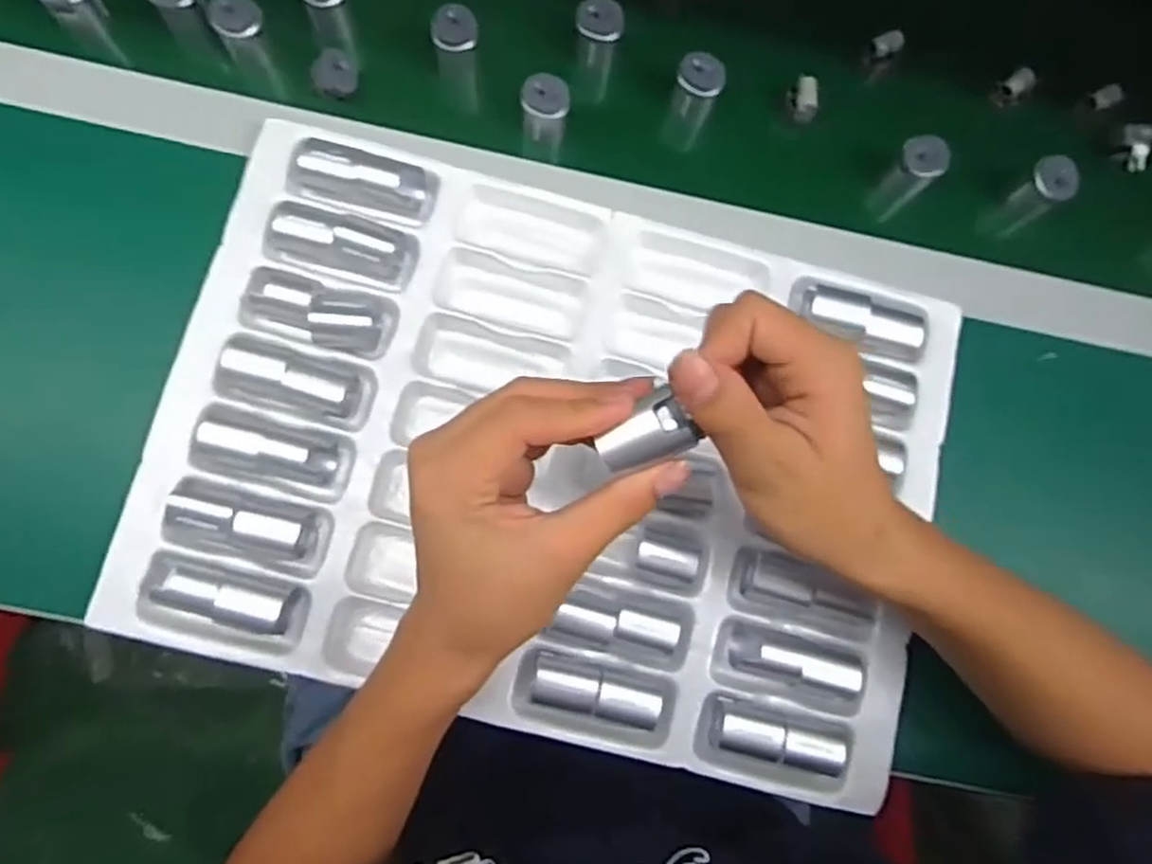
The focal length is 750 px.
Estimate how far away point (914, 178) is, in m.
0.511
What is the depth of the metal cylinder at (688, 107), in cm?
51.9
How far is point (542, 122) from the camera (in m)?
0.488
